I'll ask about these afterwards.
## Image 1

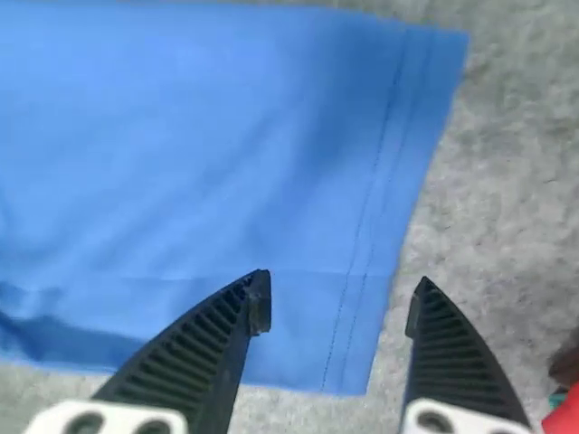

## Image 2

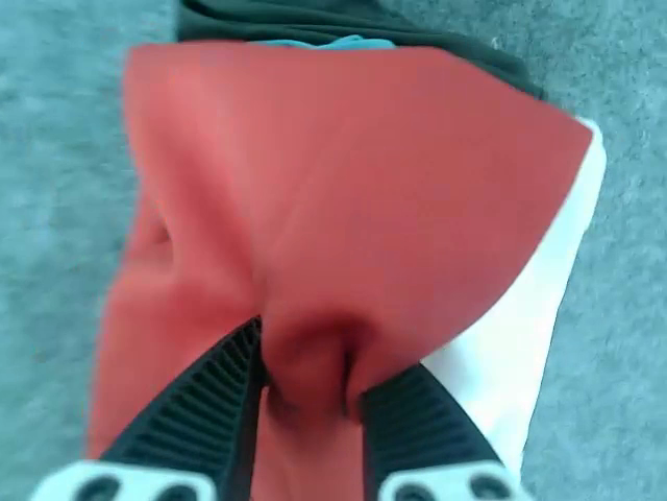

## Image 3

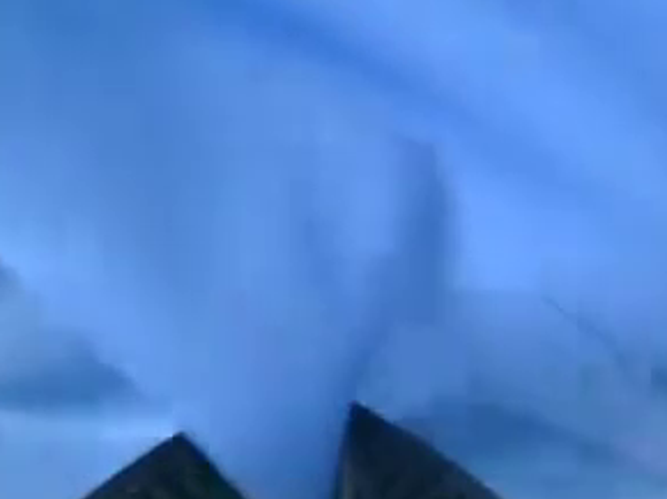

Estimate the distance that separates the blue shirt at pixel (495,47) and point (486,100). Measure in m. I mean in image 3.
0.006 meters
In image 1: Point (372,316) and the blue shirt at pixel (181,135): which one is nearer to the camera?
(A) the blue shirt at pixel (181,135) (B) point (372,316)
A
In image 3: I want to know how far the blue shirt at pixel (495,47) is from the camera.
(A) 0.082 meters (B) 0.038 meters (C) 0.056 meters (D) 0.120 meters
D
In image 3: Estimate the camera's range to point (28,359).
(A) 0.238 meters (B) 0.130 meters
B
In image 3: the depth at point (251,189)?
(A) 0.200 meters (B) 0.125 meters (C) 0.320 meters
B
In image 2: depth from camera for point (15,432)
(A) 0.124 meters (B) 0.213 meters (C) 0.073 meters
B
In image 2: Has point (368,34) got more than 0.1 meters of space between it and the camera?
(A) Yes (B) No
A
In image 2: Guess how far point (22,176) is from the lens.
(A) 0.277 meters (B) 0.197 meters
B
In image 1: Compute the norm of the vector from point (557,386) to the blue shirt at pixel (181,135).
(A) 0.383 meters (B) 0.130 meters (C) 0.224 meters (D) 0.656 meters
C
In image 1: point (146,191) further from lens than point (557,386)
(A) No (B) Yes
A
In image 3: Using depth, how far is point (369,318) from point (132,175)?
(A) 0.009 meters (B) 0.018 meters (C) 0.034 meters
C
